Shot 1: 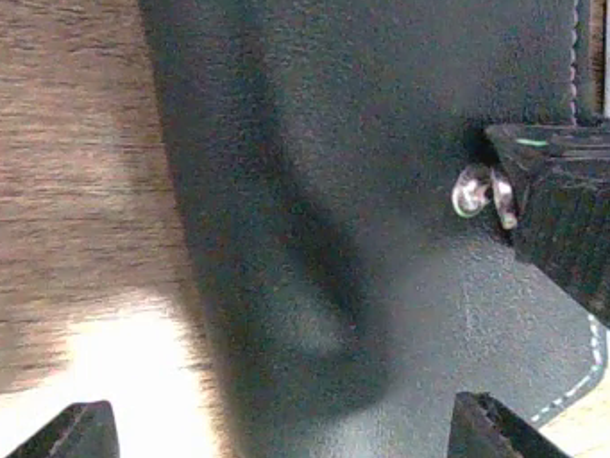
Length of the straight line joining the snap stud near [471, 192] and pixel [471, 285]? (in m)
0.016 meters.
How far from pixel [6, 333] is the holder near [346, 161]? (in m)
0.056 meters.
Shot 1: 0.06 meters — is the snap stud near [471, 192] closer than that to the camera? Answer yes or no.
No.
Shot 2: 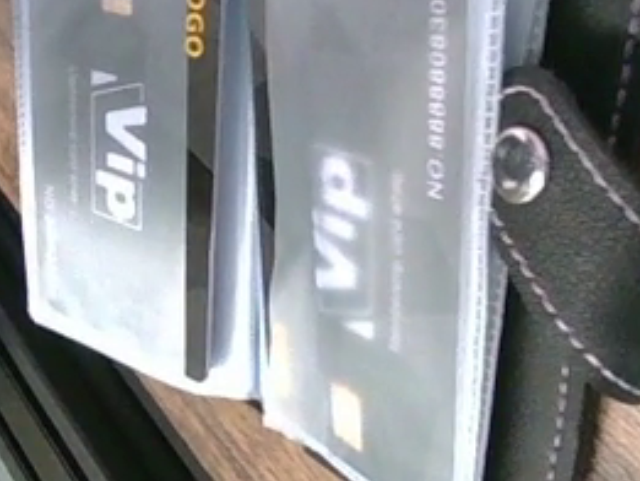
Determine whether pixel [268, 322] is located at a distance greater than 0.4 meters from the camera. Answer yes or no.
No.
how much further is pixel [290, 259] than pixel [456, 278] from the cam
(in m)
0.034 meters.
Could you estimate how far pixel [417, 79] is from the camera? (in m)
0.131 meters.
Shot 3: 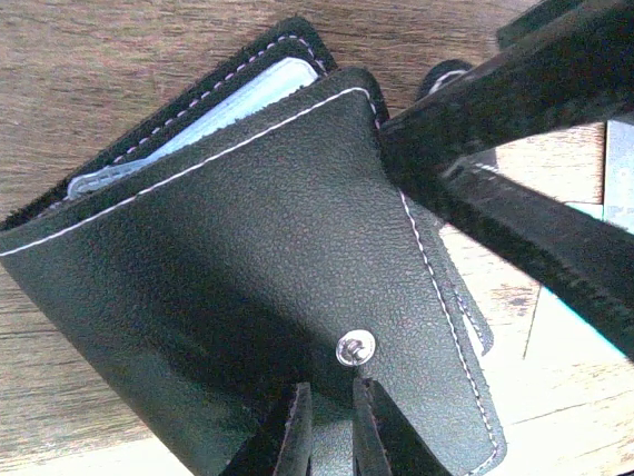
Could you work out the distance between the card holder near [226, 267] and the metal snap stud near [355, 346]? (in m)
0.032 meters.
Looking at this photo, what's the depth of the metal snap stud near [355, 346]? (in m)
0.091 meters.
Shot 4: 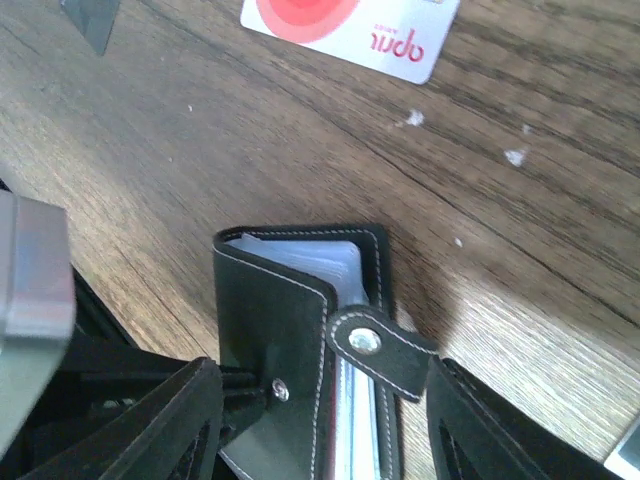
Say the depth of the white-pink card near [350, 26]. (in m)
0.134 meters.
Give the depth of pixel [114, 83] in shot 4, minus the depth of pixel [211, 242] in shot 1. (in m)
0.120 meters.
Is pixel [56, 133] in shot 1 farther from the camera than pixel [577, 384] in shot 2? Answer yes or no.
No.
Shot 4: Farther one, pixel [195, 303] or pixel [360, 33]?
Pixel [195, 303].
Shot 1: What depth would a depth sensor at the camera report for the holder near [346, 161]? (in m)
0.094 meters.
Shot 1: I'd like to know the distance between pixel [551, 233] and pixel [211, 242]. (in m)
0.045 meters.
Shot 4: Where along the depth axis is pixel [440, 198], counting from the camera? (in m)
0.127 meters.
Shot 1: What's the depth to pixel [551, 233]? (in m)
0.092 meters.
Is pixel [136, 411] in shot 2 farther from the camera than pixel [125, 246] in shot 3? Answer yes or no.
Yes.
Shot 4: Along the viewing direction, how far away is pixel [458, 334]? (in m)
0.131 meters.
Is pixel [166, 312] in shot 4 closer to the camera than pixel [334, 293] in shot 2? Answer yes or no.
No.
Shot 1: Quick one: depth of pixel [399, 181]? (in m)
0.100 meters.
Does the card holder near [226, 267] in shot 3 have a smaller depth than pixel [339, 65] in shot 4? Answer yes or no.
Yes.
